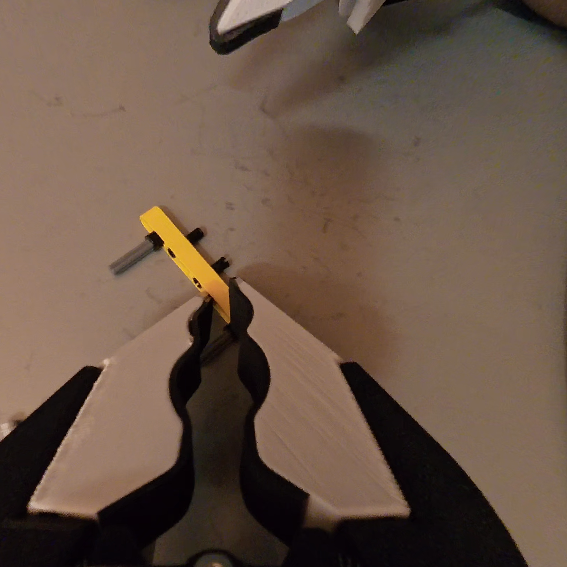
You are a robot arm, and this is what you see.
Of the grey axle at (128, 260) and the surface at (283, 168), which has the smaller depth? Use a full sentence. Looking at the grey axle at (128, 260) and the surface at (283, 168), what sits nearer the lens is the grey axle at (128, 260).
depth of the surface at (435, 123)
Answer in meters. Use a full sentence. The surface at (435, 123) appears at a camera distance of 0.229 m.
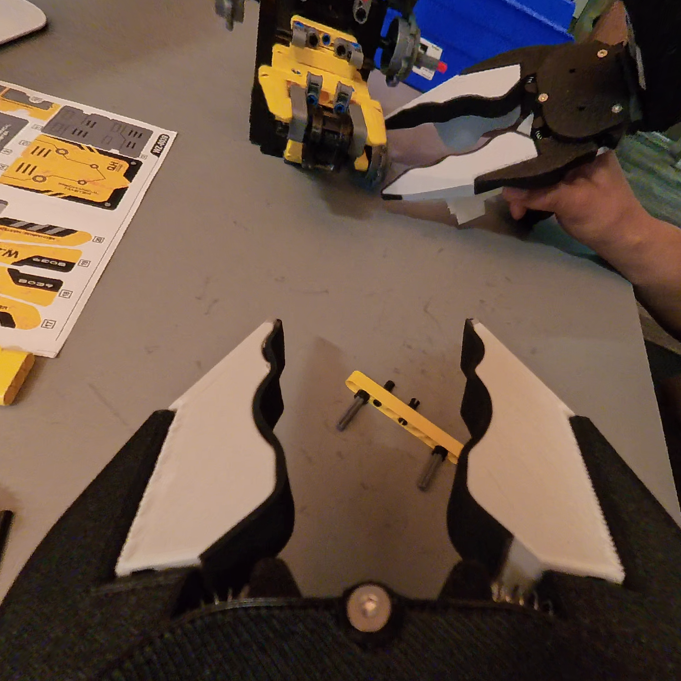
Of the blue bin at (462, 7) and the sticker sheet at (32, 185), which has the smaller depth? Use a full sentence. Looking at the blue bin at (462, 7) and the sticker sheet at (32, 185), what sits nearer the lens is the sticker sheet.
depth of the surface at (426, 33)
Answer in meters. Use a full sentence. The surface at (426, 33) appears at a camera distance of 0.414 m.
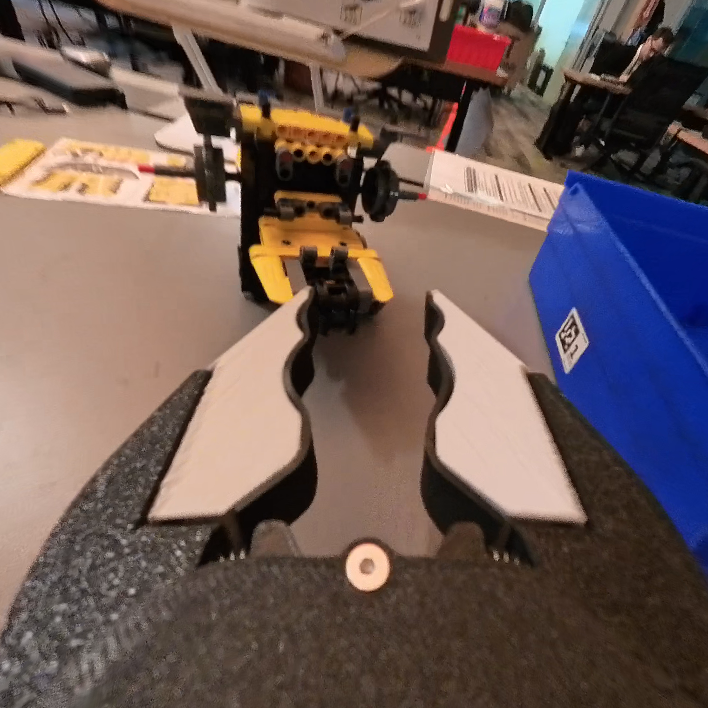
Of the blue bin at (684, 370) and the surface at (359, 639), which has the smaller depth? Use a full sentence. Looking at the blue bin at (684, 370) and the surface at (359, 639), what sits nearer the lens is the surface at (359, 639).
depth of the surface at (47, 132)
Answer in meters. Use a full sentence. The surface at (47, 132) appears at a camera distance of 0.404 m.
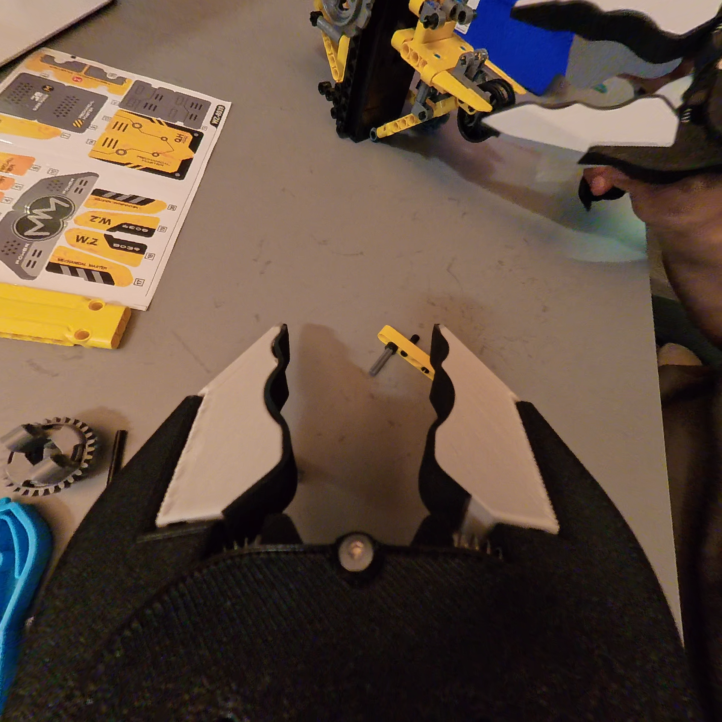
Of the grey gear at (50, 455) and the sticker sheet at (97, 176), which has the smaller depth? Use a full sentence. Looking at the grey gear at (50, 455) and the sticker sheet at (97, 176), what sits nearer the lens is the grey gear.
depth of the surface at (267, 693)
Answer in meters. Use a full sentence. The surface at (267, 693) appears at a camera distance of 0.038 m.
